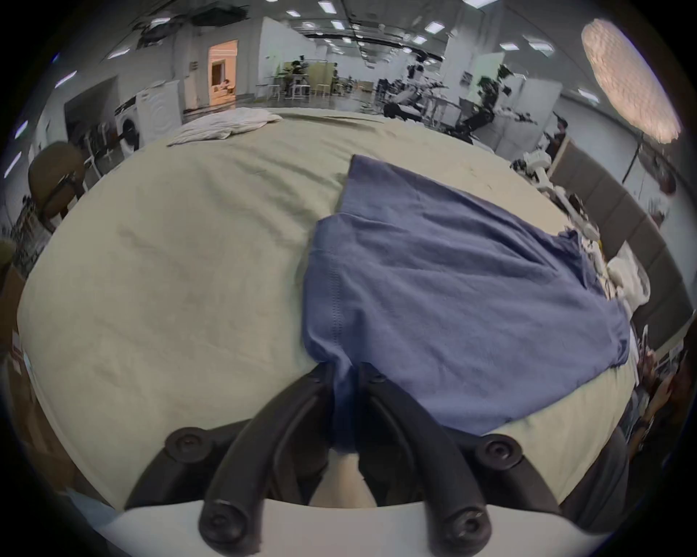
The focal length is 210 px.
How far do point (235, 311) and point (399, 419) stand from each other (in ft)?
0.380

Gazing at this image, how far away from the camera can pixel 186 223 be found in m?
0.165

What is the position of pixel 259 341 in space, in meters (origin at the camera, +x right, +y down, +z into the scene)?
(-0.054, 0.038, 0.114)

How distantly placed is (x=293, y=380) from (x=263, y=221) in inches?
5.54

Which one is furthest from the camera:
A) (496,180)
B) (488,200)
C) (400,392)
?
(496,180)

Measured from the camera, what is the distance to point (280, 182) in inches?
8.71

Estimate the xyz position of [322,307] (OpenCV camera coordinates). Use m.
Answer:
(-0.017, 0.018, 0.128)

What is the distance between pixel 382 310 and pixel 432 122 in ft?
14.939

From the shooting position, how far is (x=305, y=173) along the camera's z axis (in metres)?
0.242

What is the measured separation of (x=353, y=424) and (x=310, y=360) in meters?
0.044

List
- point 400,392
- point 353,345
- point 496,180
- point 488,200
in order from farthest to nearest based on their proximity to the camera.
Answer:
point 496,180 → point 488,200 → point 353,345 → point 400,392

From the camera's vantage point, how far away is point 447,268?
166mm

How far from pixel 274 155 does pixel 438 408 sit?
0.366m

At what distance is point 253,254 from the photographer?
15.3 cm

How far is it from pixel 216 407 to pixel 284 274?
10.1 centimetres

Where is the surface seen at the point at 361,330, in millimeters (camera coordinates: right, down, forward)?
(8, 30, 120)

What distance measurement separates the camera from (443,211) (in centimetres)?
22.1

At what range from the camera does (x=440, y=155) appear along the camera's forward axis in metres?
0.414

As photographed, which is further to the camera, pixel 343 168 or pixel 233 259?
pixel 343 168

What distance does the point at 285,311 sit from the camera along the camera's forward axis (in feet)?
0.422

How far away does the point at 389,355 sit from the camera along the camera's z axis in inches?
4.54

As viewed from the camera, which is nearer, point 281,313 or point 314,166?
point 281,313

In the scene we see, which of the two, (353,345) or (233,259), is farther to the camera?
(233,259)
